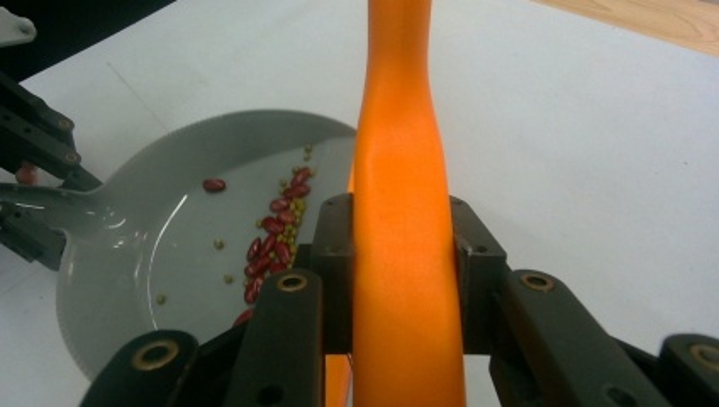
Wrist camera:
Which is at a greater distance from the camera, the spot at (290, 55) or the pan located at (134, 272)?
The spot at (290, 55) is farther.
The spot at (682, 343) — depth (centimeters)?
It's roughly 5.7 centimeters from the lens.
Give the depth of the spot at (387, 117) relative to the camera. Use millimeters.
Close to 100 millimeters.
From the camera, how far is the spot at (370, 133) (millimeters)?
Roughly 98 millimeters from the viewpoint.
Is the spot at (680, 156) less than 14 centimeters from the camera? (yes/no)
No
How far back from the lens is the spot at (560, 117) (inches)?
I'd say 9.4 inches.
